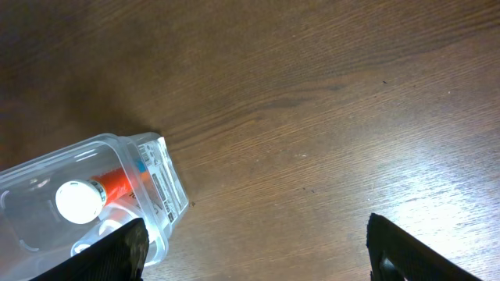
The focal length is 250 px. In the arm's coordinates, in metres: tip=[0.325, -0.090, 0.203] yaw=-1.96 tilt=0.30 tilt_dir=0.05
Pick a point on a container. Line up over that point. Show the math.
Container: at (45, 236)
Where the gripper would land: (272, 141)
Error right in the picture ~ -0.337 m
Error up in the picture ~ -0.156 m
Picture right, in the arm's axes = (cos(yaw), sin(yaw)) = (cos(-1.96), sin(-1.96)) = (-0.379, -0.925)
Picture up, in the arm's axes = (-sin(yaw), cos(yaw)) = (0.925, -0.379)
Move = error right * picture right + error up * picture up = -0.337 * (-0.379, -0.925) + (-0.156) * (0.925, -0.379) = (-0.017, 0.371) m
Target = tip + move = (0.325, -0.090) + (-0.017, 0.371) = (0.308, 0.281) m
Distance to move = sqrt((-0.017)**2 + 0.371**2) = 0.371 m
Lined up to begin with (within 0.02 m)? 0.371 >= 0.02, so no
